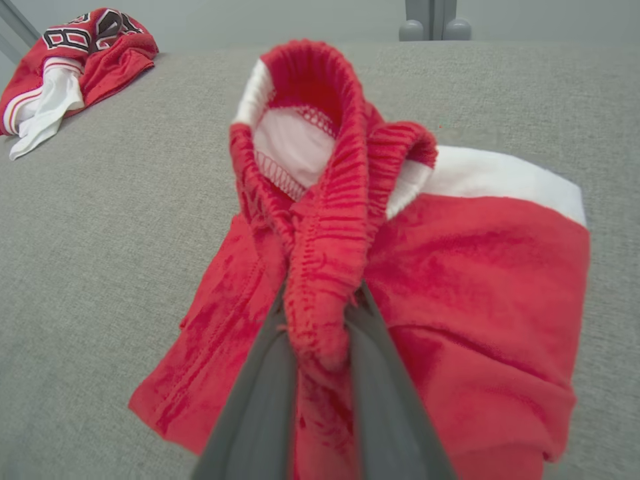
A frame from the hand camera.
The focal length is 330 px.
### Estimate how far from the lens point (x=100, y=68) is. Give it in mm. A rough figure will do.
362 mm.

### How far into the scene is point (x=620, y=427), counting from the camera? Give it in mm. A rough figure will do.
121 mm.

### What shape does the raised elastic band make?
An upright, rounded loop

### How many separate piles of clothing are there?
There are two separate piles of clothing.

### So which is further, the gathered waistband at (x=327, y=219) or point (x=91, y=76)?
Point (x=91, y=76).

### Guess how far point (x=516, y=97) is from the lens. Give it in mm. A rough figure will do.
217 mm.

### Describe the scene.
A gripper is holding a red and white garment by its gathered elastic band above a grey surface. Another crumpled red and white garment with black lettering lies at the upper left. A grey upright post stands at the back edge against a pale background.

